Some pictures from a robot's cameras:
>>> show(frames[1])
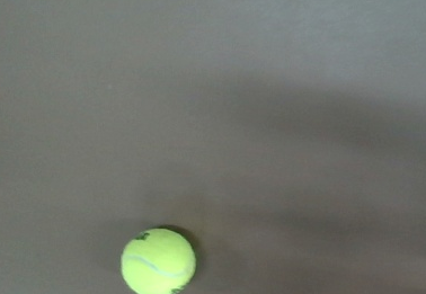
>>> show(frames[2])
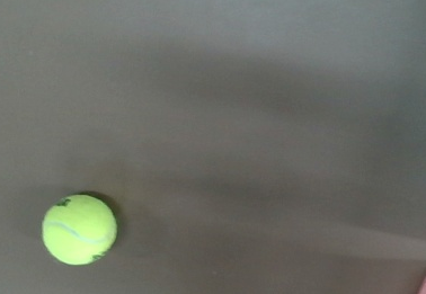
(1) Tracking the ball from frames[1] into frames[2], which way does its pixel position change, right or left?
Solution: left
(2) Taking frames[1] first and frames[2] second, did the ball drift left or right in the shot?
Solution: left
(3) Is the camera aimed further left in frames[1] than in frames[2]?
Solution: yes
